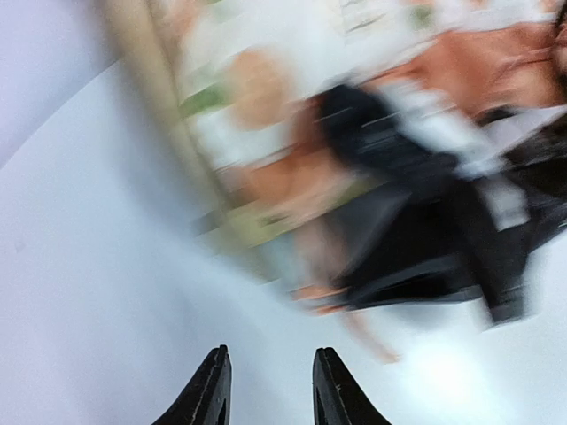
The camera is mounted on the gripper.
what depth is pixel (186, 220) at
10 in.

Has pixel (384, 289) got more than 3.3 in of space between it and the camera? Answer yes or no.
Yes.

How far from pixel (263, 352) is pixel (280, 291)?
2 in.

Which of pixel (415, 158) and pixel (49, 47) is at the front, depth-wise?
Pixel (415, 158).

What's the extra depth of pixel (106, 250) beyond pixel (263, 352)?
2 in.

